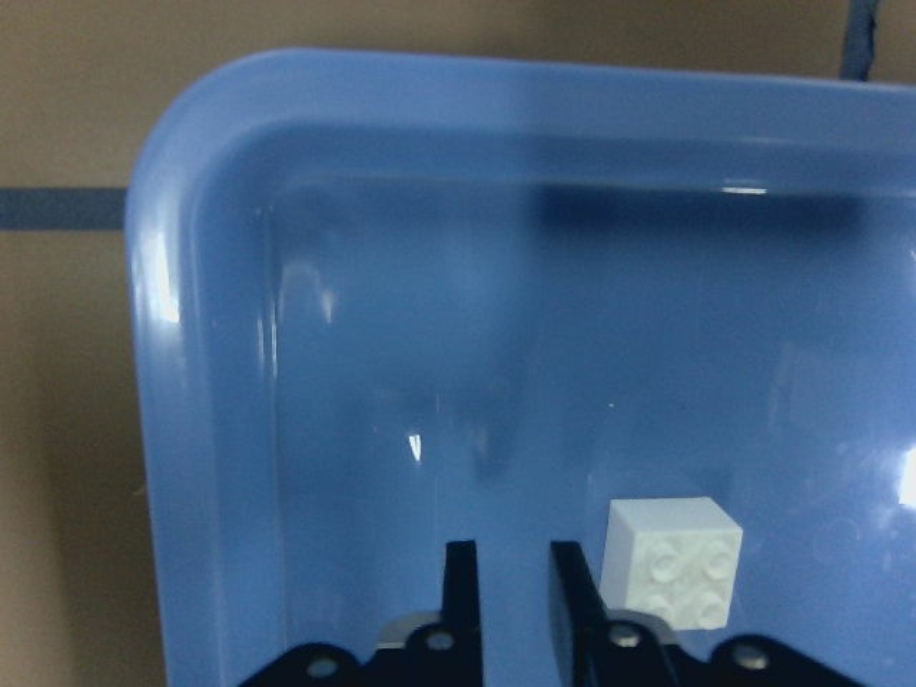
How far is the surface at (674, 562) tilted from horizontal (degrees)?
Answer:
5
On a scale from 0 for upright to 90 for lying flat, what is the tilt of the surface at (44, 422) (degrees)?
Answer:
90
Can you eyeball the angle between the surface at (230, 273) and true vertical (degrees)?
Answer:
14
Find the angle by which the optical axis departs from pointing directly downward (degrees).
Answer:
17
